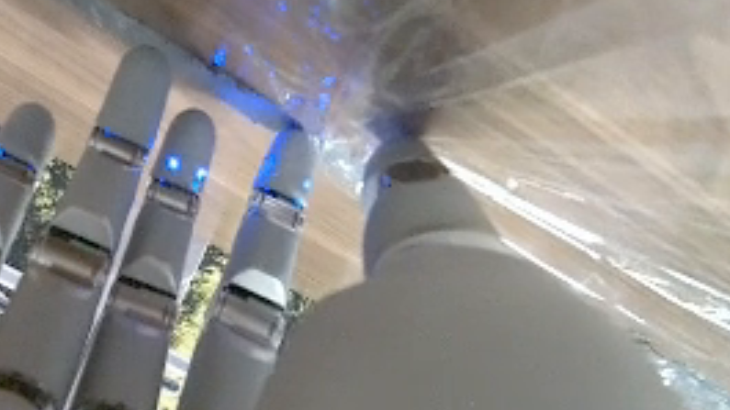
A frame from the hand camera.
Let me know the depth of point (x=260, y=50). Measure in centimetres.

14.0cm.

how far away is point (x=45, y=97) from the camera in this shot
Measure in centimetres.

25.5cm or so.

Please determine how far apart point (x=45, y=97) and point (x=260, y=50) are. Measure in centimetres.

Just about 16.5cm.

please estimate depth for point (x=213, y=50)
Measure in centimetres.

Roughly 14.8cm.

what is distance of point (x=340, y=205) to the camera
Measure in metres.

0.228m.

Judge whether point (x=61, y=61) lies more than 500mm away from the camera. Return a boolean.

false

